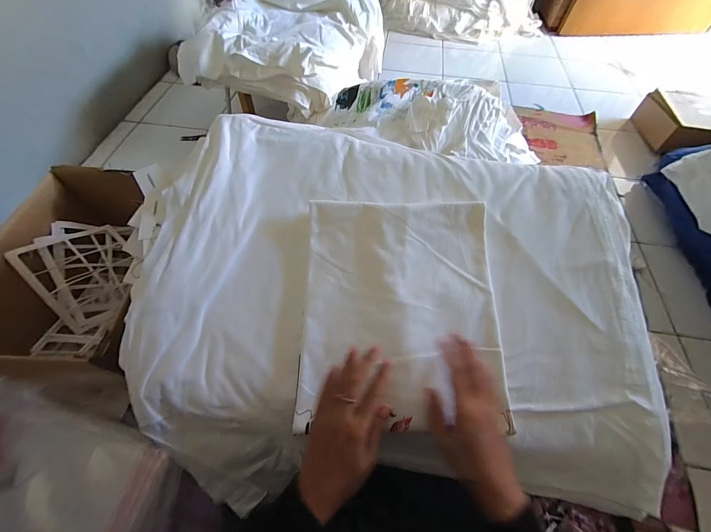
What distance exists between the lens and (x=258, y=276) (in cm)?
45.4

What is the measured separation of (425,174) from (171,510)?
756 mm

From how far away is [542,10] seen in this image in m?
1.805

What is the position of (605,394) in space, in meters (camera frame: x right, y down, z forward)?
(0.326, 0.168, 0.395)

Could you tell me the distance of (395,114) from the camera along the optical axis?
0.864m

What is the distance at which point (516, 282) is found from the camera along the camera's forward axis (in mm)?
456

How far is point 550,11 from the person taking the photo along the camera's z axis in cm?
176.7

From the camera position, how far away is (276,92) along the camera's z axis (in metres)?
0.921

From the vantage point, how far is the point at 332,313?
422 mm

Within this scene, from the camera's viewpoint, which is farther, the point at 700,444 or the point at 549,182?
the point at 700,444

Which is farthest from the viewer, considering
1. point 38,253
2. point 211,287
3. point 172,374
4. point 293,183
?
point 38,253

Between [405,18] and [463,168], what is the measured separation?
165.7 cm

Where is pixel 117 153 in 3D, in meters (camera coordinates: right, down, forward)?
(-0.918, -0.434, 1.164)

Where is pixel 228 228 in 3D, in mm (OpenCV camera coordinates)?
(-197, -59, 472)

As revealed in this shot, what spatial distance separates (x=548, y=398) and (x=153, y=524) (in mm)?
690

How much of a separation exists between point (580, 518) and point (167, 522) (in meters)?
0.772

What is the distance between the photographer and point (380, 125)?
86.6 cm

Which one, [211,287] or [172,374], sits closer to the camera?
[172,374]

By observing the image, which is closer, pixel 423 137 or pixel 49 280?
pixel 49 280

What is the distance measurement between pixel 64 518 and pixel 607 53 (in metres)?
2.943

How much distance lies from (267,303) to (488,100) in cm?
84.5

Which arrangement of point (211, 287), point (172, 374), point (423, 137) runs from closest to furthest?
1. point (172, 374)
2. point (211, 287)
3. point (423, 137)

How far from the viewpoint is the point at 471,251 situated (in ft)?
1.509
